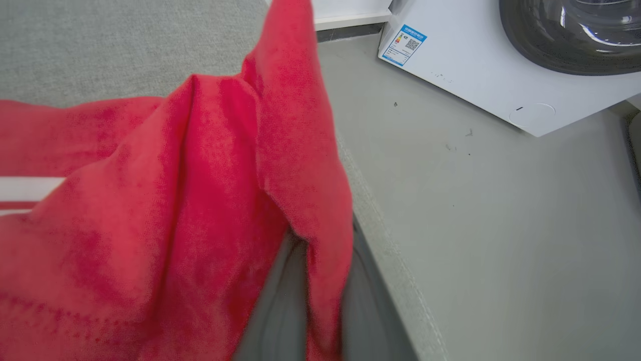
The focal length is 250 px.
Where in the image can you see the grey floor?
(501,225)

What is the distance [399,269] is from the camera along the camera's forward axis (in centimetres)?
20.3

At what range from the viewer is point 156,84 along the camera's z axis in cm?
15.8

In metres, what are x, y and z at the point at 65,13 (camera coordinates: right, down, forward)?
(-0.174, -0.112, 0.156)

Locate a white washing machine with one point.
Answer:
(475, 65)

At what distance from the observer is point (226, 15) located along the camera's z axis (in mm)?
210

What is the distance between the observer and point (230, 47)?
19.4cm

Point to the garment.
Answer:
(175, 200)

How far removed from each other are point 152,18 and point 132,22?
1.4cm

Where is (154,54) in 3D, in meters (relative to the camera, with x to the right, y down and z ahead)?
(-0.115, -0.085, 0.167)

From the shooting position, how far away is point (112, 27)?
0.537ft

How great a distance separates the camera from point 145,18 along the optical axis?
0.18 meters

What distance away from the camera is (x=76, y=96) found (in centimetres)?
13.8

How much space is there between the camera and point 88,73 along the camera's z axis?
0.14 metres
